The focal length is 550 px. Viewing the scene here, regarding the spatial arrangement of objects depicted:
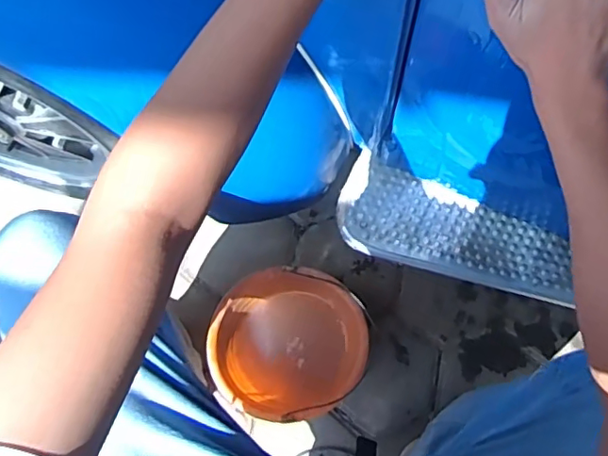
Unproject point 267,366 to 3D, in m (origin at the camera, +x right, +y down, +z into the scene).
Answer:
(-0.064, 0.245, 0.978)

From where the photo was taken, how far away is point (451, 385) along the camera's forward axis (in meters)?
1.001

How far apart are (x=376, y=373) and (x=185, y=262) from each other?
0.428 meters

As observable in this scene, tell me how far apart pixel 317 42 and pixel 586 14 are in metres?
0.315

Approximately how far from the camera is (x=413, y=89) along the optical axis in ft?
2.077

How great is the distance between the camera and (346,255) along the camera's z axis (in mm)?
1061

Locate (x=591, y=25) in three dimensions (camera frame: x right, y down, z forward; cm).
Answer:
(20.5, -14.4, 38.2)

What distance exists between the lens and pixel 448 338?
3.330 ft

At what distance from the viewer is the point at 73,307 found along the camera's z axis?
0.997ft

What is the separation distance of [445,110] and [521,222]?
0.992ft

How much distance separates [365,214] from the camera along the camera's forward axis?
2.833 feet

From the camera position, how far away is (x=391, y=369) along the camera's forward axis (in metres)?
1.008

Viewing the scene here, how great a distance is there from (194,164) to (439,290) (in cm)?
76.4

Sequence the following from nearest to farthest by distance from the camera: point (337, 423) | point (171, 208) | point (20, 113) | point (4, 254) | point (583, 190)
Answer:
point (171, 208)
point (583, 190)
point (4, 254)
point (20, 113)
point (337, 423)

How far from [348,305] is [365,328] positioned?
0.045 meters

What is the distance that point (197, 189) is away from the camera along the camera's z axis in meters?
0.354

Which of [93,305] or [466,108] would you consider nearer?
[93,305]

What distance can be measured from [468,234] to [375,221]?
5.76 inches

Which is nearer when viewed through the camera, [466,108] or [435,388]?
[466,108]

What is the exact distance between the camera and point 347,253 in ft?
3.481

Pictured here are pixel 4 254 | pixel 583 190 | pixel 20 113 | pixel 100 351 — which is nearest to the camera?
pixel 100 351

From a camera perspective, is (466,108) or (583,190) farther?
(466,108)

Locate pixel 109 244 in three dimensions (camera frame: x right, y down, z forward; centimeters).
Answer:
(-11.0, 0.9, 32.1)
